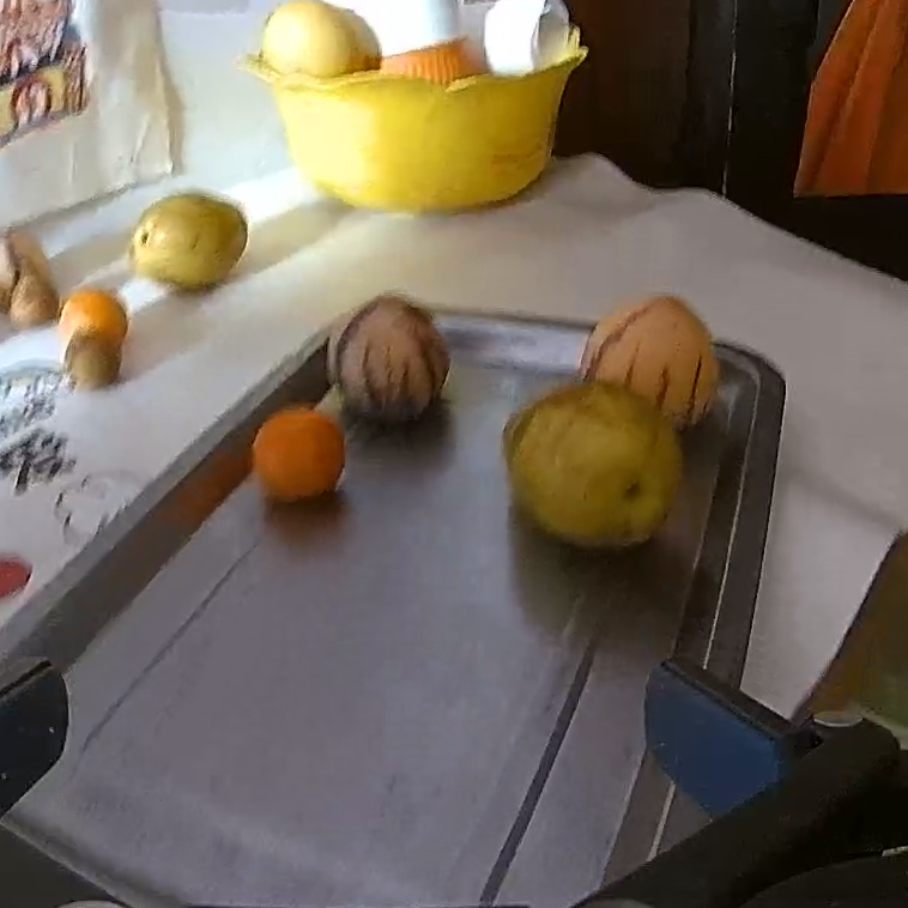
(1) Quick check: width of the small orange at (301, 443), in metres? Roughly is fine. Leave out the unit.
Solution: 0.03
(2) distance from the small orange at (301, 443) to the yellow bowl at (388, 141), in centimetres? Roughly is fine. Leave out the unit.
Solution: 25
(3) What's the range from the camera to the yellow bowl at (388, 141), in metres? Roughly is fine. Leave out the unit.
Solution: 0.48
